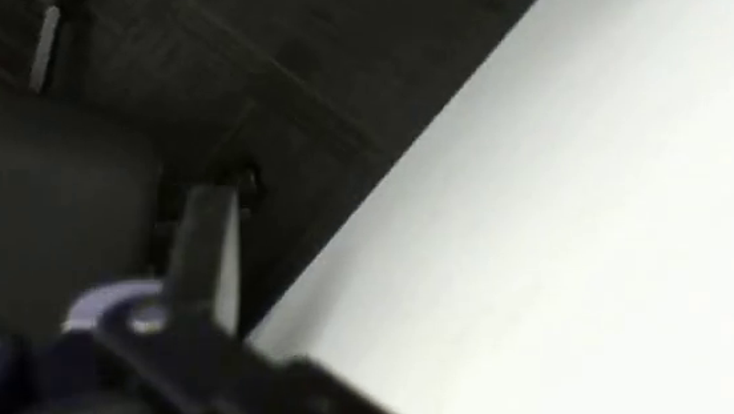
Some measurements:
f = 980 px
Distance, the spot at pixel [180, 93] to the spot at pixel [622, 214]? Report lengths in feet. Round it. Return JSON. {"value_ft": 3}
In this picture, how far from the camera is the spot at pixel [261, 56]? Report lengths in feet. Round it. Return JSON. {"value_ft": 4}
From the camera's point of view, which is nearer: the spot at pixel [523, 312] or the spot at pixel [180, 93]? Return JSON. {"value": "spot at pixel [523, 312]"}
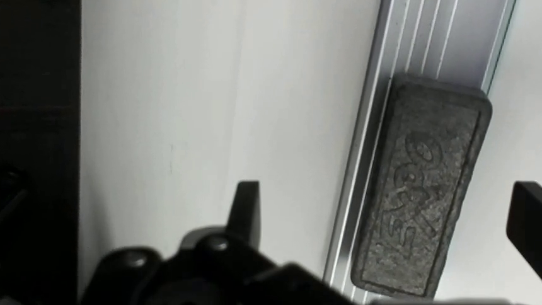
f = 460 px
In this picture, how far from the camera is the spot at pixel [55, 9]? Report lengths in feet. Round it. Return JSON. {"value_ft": 4}
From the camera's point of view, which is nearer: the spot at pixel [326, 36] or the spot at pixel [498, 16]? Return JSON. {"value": "spot at pixel [498, 16]"}
